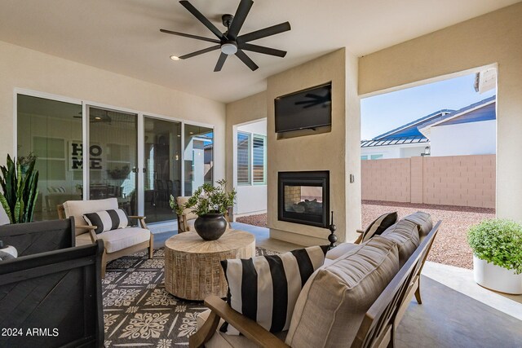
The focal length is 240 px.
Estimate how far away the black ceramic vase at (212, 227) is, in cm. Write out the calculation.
Edges: (193, 225), (227, 225)
Real size ≈ 34.2 cm
Apparent size = 227 − 193 = 34 px
Depth = focal length × real size / apparent size = 240 × 34.2 / 34 = 241.4 cm
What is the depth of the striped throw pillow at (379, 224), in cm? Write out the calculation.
Edges: (361, 239), (397, 212)
Real size ≈ 38.2 cm
Apparent size = √((397 − 361)² + (239 − 212)²) = 45 px
Depth = focal length × real size / apparent size = 240 × 38.2 / 45 = 203.7 cm
